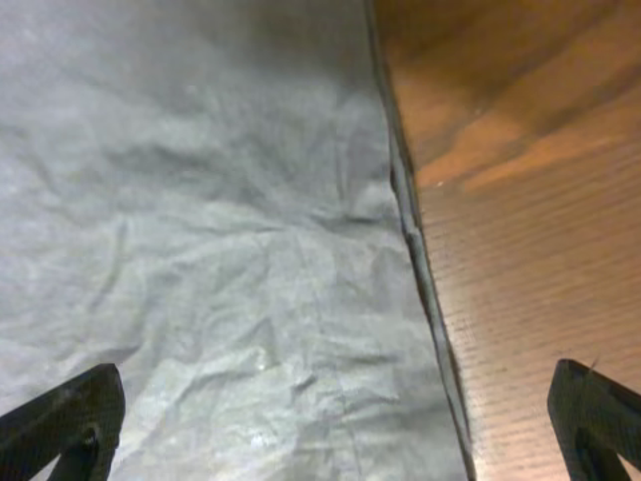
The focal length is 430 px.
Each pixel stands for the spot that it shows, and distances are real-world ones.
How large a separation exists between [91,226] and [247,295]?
0.252 feet

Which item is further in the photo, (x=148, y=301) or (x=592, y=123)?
(x=148, y=301)

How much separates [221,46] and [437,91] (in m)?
0.085

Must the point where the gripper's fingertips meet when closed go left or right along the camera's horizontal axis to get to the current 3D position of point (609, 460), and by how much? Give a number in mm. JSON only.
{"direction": "right", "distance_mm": 51}

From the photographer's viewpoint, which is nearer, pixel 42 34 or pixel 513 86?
pixel 513 86

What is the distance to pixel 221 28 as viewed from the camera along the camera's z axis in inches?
6.55

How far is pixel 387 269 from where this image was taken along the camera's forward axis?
0.180 metres

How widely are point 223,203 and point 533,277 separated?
5.15 inches

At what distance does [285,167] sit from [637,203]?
13.6 cm

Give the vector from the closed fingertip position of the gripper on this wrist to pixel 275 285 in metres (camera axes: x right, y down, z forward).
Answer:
(-0.022, -0.015, 0.095)

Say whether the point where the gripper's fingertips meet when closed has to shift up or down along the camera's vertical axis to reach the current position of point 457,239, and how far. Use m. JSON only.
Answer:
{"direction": "up", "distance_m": 0.035}

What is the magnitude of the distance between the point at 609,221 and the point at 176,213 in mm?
175

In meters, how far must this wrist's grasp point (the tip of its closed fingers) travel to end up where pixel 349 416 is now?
0.117

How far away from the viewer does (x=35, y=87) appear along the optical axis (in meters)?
0.184

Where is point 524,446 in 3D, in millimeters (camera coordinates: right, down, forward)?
(92, 93, 191)

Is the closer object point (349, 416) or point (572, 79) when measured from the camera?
point (572, 79)

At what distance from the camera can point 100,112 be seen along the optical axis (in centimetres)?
18.2

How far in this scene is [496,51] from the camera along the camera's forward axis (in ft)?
0.504

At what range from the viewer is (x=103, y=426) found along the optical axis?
9.0 cm

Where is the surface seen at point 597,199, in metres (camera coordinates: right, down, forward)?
(0.106, -0.015, 0.161)

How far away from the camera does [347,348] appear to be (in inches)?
7.57

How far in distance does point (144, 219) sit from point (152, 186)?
0.016 metres

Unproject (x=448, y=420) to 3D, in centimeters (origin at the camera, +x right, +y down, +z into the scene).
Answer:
(5.8, 8.1, 19.4)

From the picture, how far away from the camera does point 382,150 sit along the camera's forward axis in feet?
0.553

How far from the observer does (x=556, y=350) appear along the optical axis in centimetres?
17.8
